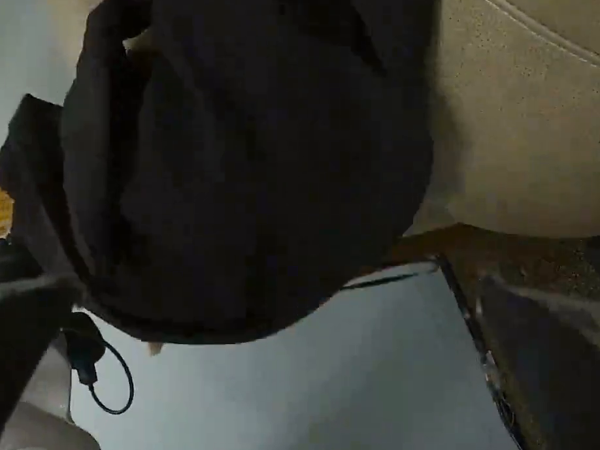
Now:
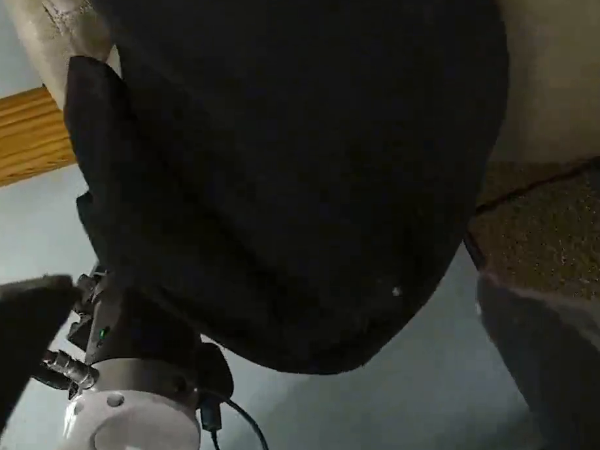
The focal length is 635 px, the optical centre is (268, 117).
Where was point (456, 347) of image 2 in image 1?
[447, 410]
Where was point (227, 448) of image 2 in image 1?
out of view
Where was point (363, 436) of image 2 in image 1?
out of view
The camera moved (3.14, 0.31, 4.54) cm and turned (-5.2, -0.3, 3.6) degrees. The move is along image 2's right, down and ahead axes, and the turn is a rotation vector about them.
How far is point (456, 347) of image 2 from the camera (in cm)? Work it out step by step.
Same point in image 1: (447, 410)
Lens distortion: too large to triangulate
Depth ≈ 116.2 cm
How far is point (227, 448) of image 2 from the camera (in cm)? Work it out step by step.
Same point in image 1: out of view, so can't triangulate
Depth ≈ 104.5 cm
